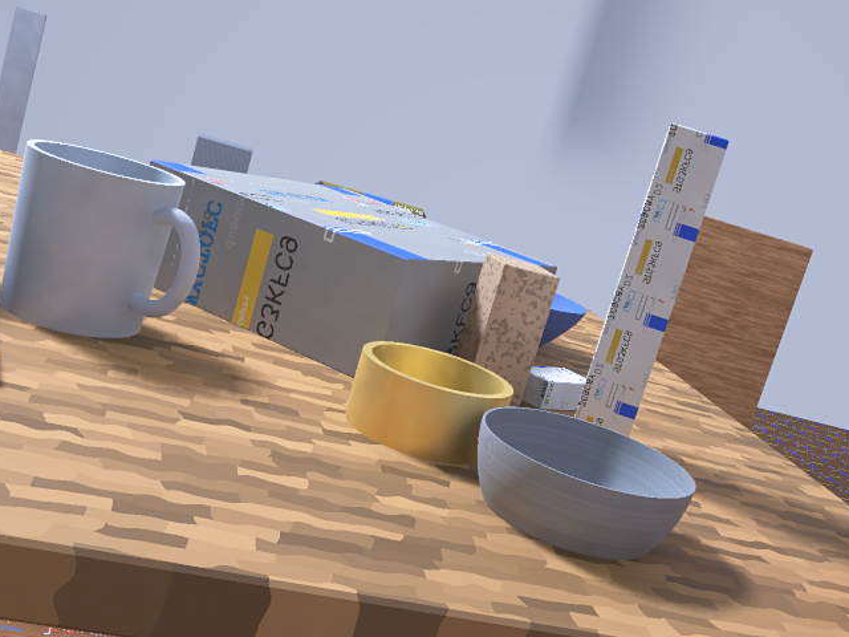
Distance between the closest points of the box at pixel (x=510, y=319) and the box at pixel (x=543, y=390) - 9 mm
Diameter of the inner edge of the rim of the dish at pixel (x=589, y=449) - 107 mm
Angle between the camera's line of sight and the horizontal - 11 degrees
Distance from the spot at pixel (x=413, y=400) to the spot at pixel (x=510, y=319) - 154 mm
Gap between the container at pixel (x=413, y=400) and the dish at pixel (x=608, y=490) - 8 mm
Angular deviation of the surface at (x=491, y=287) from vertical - 1 degree
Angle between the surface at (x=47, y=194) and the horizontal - 87 degrees
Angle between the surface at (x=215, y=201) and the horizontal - 90 degrees
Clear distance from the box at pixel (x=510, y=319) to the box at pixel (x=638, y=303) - 36 mm
